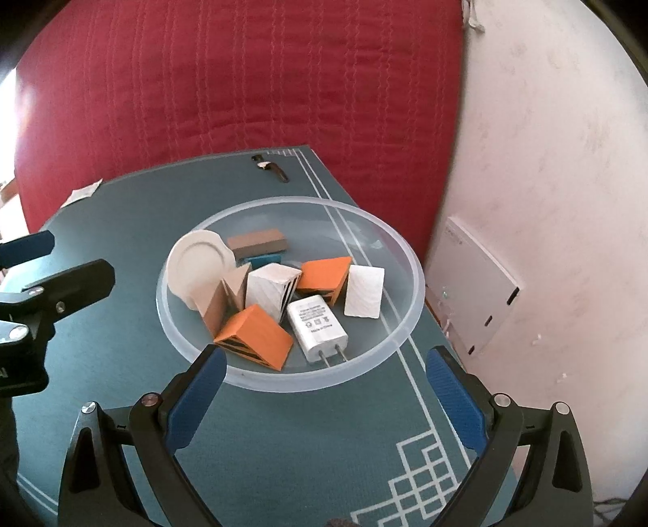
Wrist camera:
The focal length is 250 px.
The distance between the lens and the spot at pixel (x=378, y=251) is 252 millimetres.
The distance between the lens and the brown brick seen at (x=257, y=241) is 247 millimetres.
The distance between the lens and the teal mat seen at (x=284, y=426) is 136 millimetres.
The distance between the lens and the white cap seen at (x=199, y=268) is 184 millimetres.
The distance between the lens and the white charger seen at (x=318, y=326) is 166 millimetres.
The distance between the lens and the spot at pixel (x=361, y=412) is 144 millimetres.
